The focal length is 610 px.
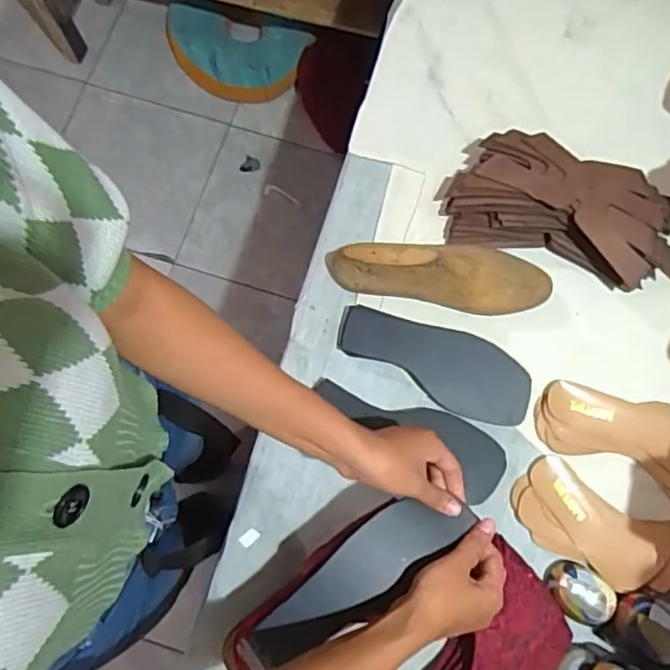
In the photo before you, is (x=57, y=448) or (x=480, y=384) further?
(x=480, y=384)

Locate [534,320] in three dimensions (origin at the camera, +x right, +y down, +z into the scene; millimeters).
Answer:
(227, -17, 698)

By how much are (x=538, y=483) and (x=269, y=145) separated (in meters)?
1.168

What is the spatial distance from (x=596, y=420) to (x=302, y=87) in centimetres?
120.6

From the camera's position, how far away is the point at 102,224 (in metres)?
0.354

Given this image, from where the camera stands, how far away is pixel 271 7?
4.652ft

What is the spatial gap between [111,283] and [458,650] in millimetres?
478

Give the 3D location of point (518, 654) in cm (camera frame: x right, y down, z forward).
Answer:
(17.2, 30.1, 57.8)

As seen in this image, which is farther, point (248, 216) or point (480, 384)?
point (248, 216)

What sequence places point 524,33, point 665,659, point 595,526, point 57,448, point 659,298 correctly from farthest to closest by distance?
point 524,33, point 659,298, point 595,526, point 665,659, point 57,448

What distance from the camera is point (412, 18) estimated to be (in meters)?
0.777

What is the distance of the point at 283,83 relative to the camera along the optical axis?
1548 millimetres

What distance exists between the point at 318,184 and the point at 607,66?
837mm

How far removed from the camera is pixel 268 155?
61.86 inches

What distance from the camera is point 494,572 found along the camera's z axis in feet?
1.711

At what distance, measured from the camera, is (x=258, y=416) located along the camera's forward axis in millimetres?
475

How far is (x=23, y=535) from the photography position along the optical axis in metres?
0.280

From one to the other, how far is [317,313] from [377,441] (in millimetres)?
220

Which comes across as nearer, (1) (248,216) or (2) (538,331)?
(2) (538,331)

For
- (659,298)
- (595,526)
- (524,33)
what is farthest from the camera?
(524,33)

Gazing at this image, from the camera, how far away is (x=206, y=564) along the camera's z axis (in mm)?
1308

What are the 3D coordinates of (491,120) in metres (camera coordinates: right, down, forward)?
(0.194, -0.266, 0.761)

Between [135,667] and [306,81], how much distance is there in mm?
1391
